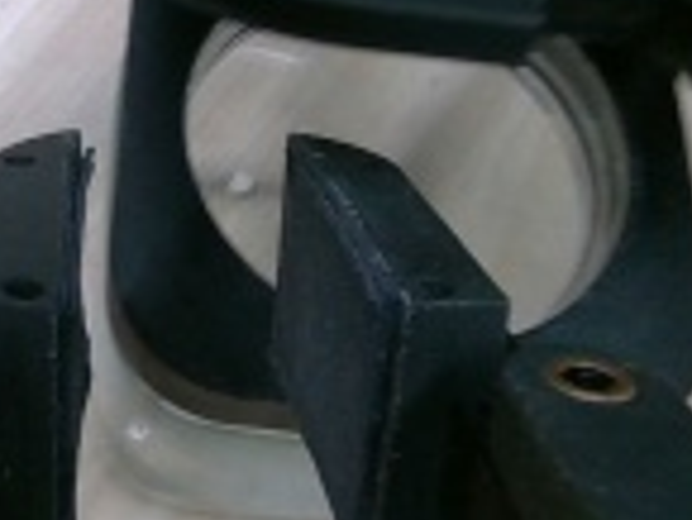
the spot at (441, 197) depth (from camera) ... 23.1 cm.
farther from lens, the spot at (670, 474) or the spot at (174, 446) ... The spot at (174, 446).
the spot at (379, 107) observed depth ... 23.7 cm.
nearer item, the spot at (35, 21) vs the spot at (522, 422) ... The spot at (522, 422).
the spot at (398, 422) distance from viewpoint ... 8.5 cm.
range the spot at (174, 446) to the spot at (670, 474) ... 13.6 cm.
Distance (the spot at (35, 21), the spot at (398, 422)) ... 17.0 cm.
